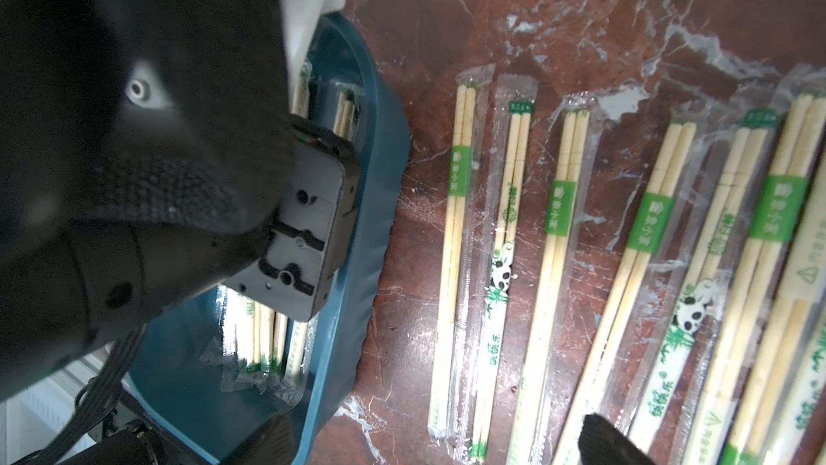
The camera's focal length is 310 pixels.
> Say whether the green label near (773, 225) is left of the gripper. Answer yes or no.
No.
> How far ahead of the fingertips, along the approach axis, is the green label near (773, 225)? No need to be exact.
The green label near (773, 225) is 7cm ahead.
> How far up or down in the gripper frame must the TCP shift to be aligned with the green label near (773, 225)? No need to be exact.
Moving 3cm up aligns it.
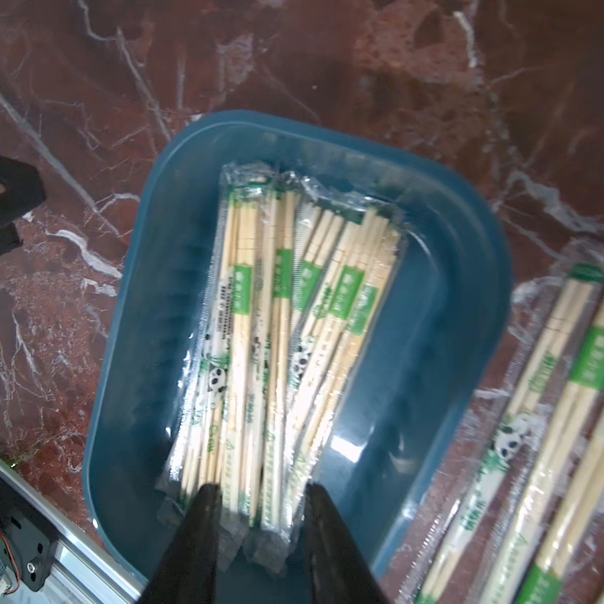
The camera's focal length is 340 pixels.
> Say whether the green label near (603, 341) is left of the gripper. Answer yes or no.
No.
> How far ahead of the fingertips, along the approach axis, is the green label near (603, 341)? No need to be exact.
The green label near (603, 341) is 7cm ahead.
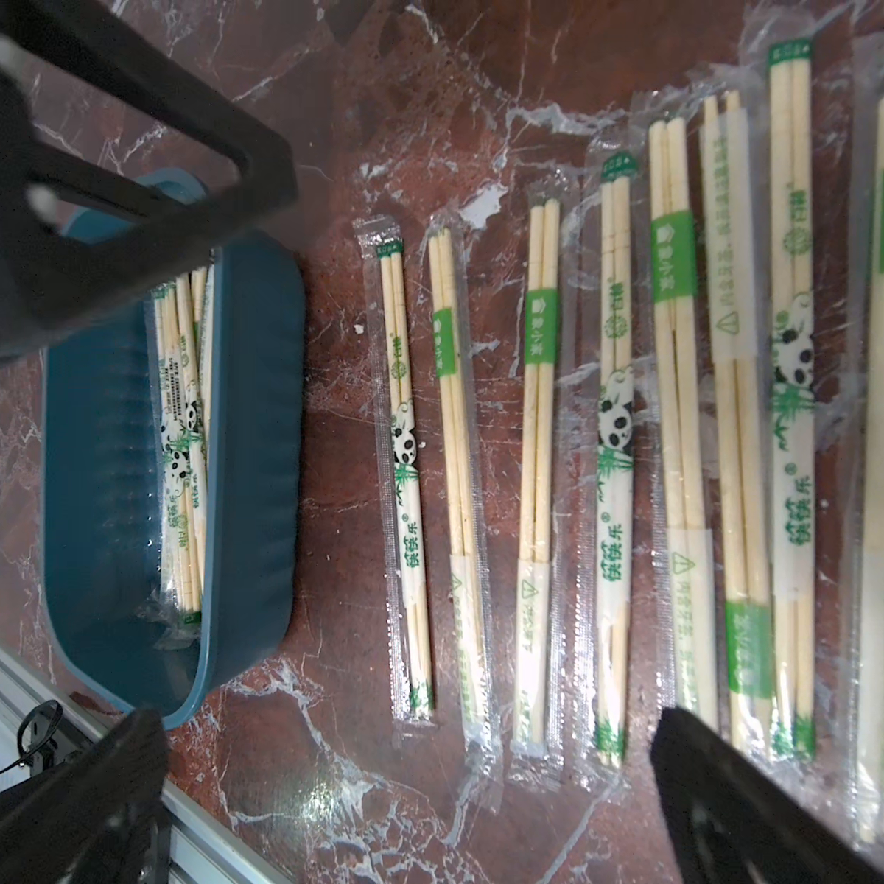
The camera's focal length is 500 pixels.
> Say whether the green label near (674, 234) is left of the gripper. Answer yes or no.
No.
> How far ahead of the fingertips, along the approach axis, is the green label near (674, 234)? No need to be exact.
The green label near (674, 234) is 12cm ahead.
